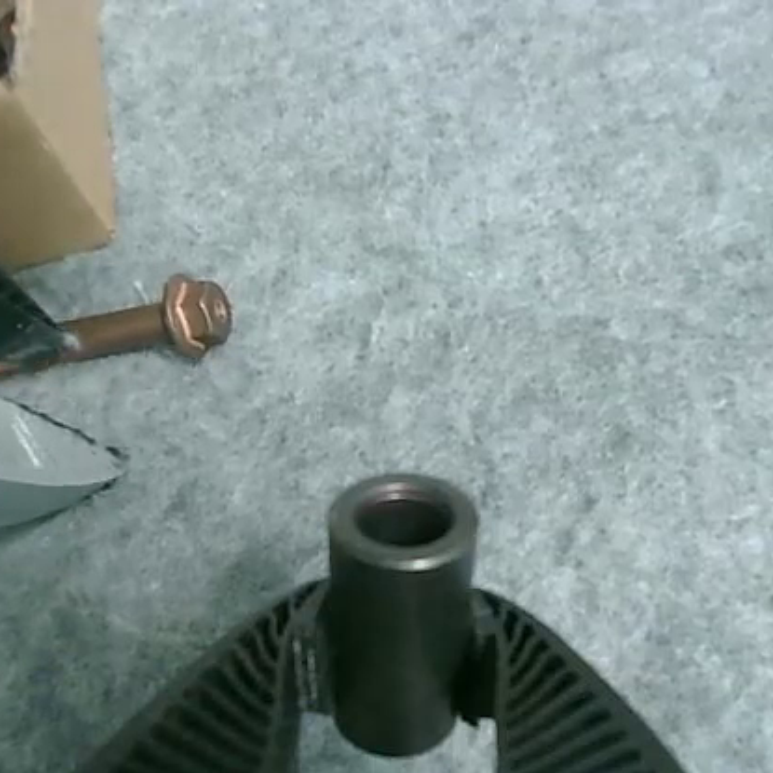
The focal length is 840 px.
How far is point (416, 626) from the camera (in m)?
0.108
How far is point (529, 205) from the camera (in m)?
0.214
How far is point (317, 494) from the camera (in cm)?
18.4
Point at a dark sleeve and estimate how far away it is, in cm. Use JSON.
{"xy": [399, 643], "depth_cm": 10.9}
